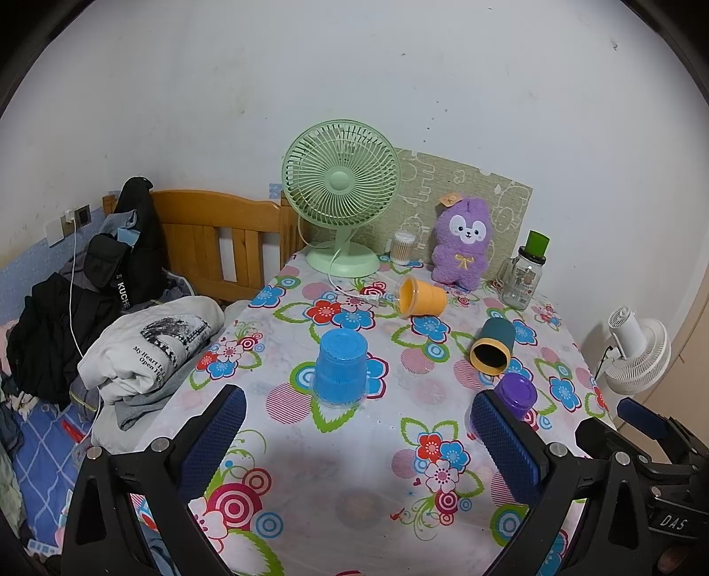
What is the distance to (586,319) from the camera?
699mm

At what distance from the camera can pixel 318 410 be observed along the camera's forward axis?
1.037 feet

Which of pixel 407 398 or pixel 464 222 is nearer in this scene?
pixel 407 398

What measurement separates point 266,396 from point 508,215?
2.260 feet

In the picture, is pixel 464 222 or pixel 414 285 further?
pixel 464 222

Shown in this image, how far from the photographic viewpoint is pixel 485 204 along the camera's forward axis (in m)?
0.592

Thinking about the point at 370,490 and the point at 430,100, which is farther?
the point at 430,100

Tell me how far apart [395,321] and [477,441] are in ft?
0.840

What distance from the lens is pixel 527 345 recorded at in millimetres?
473

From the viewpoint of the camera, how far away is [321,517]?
205 mm

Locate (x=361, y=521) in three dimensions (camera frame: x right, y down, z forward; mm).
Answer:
(4, 207, 206)

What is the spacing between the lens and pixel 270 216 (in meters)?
0.687

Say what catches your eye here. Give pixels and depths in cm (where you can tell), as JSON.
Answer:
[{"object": "orange cup", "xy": [421, 297], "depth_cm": 46.3}, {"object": "white fan", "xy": [638, 354]}, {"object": "purple plush", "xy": [463, 241], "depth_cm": 58.1}, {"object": "cotton swab jar", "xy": [402, 247], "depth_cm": 66.6}, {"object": "green lid", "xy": [538, 243], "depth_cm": 50.2}, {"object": "blue cup", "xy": [340, 368], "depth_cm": 29.3}]

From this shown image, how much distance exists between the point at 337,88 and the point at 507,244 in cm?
60.4

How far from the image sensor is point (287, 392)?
330 millimetres

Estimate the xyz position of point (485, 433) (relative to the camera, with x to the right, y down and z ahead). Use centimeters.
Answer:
(5.3, 5.2, 9.6)

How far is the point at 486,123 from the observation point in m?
0.493

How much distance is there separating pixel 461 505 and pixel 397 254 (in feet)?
1.905
